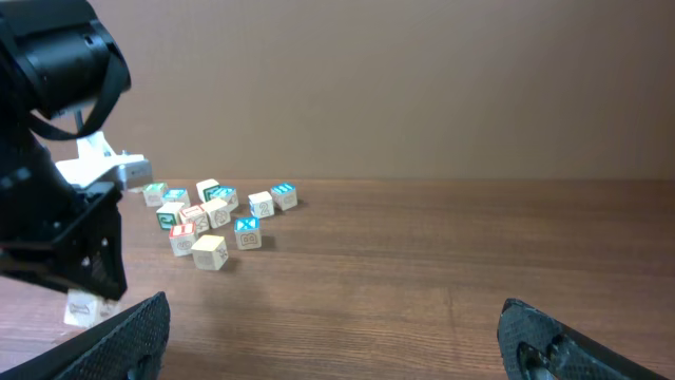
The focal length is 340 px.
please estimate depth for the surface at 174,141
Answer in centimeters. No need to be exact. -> 65 centimeters.
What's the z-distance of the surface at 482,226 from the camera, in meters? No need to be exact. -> 0.46 meters.
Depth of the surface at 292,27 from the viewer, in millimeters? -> 532 millimeters.
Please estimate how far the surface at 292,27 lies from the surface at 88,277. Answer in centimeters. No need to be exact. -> 44 centimeters.
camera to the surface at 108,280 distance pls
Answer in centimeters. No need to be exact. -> 27 centimeters.
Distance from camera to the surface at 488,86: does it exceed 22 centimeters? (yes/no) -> Yes.
